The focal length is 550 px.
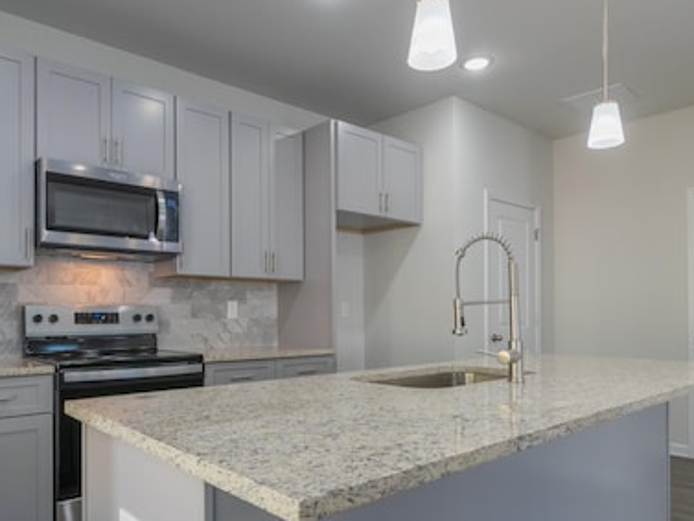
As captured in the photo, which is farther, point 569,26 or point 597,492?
point 569,26

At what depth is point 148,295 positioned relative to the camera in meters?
3.28

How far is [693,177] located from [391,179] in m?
2.31

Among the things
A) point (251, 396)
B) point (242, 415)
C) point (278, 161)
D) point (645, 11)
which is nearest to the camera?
point (242, 415)

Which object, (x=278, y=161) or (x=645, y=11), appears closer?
(x=645, y=11)

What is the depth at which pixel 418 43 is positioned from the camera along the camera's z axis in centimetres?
162

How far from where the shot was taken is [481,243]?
4.28 meters

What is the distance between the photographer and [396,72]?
12.2 feet

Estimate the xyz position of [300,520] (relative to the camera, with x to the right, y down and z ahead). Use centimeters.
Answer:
(-6, 32, 64)

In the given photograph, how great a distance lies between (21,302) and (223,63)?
1.89m

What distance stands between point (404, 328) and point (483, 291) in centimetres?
64

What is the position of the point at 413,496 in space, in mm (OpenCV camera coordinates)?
(154, 562, 1283)

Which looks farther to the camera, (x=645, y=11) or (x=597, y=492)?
(x=645, y=11)

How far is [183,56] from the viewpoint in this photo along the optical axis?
3.40 metres

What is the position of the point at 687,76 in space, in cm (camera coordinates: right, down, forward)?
(219, -117, 397)

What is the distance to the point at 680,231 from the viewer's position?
14.8 ft

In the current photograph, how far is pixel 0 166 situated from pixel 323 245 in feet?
6.32

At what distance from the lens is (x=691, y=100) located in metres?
4.41

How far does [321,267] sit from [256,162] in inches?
31.5

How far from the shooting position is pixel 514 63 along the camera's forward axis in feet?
12.1

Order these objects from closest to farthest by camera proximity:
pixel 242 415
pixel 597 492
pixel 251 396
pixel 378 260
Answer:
pixel 242 415
pixel 251 396
pixel 597 492
pixel 378 260

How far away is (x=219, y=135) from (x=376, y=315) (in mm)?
1880

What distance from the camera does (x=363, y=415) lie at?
1.23 meters
